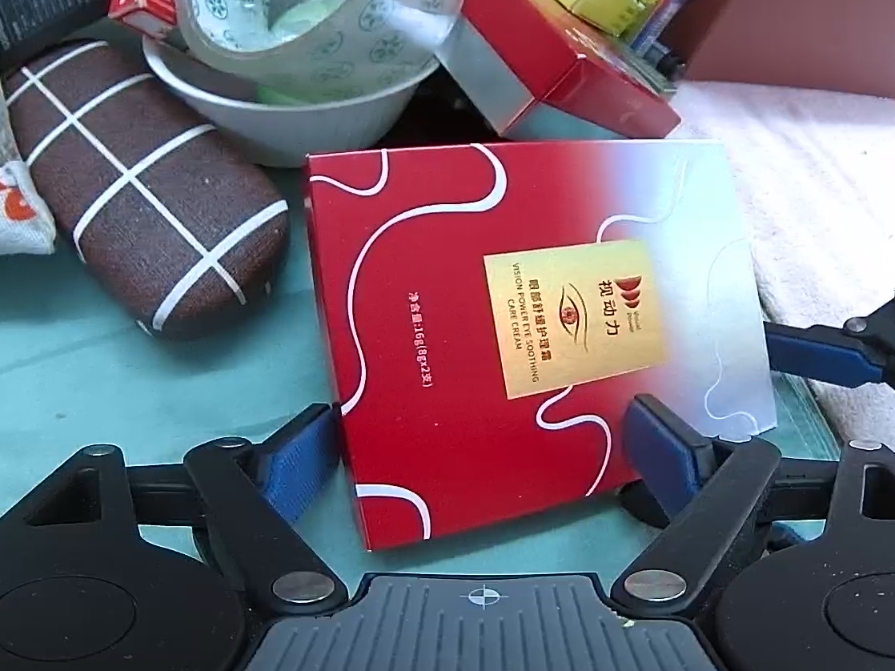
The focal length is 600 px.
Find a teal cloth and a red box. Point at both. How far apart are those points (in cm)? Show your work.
Teal cloth: pixel (56, 370), depth ≈ 15.3 cm
Red box: pixel (483, 399), depth ≈ 15.1 cm
Difference in the image plane ≈ 13.4 cm
Depth difference = 15.3 - 15.1 = 0.2 cm
Straight-line distance = sqrt(difference in the image plane^2 + depth difference^2) = sqrt(13.4^2 + 0.2^2) = 13.4 cm
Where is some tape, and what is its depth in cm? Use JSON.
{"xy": [372, 38], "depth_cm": 16.2}
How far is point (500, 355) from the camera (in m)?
0.15
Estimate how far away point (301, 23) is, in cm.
19.1
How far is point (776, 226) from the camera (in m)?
0.25
